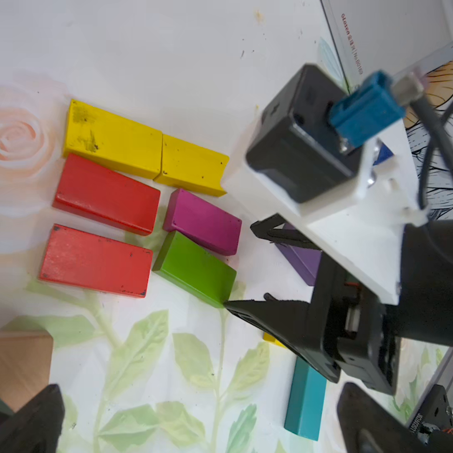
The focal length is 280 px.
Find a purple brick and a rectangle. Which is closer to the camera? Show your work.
Purple brick: pixel (208, 225), depth ≈ 21.2 cm
Rectangle: pixel (89, 261), depth ≈ 16.4 cm
Depths: 16.4 < 21.2
Closer: rectangle
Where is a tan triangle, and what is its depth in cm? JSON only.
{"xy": [5, 357], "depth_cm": 12.6}
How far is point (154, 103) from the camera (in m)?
0.218
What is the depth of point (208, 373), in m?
0.213
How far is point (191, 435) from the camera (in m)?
0.199
